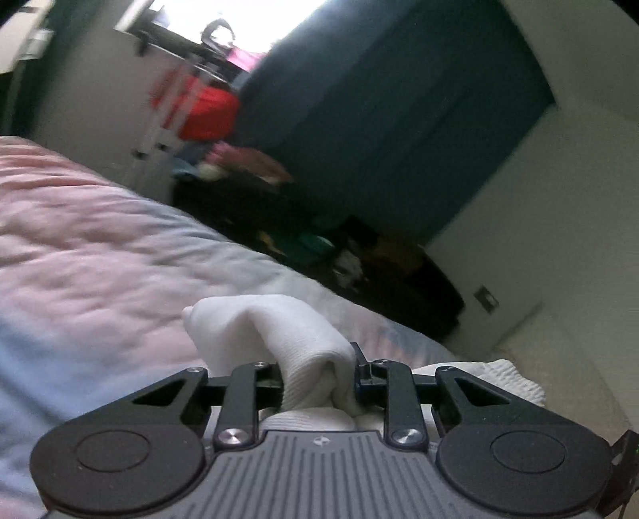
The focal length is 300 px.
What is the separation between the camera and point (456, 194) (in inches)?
74.72

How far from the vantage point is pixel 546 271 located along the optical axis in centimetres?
129.2

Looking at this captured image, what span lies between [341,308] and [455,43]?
172.3 cm

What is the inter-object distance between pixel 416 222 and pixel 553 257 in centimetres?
97.1

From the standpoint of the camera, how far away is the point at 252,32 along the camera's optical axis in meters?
1.138

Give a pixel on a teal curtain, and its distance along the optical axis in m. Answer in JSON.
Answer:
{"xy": [399, 120], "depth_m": 1.512}

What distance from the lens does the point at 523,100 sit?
1492mm

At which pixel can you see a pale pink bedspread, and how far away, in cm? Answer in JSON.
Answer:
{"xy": [100, 248], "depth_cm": 36.9}

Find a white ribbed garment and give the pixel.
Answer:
(280, 339)

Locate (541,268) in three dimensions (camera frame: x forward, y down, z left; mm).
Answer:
(1328, -51, -1218)

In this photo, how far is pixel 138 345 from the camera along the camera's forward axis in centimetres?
31.7

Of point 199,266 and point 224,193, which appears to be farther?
point 224,193

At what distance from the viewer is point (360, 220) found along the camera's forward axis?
185.8cm

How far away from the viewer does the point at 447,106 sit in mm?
1495

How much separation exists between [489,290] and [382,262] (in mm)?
686

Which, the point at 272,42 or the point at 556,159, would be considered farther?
the point at 556,159

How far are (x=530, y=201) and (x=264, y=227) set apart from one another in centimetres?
163.2

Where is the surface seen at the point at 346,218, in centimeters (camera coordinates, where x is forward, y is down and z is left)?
(181.8, -36.9, -14.9)

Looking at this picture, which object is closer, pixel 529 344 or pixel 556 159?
pixel 529 344

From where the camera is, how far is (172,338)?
0.367 metres
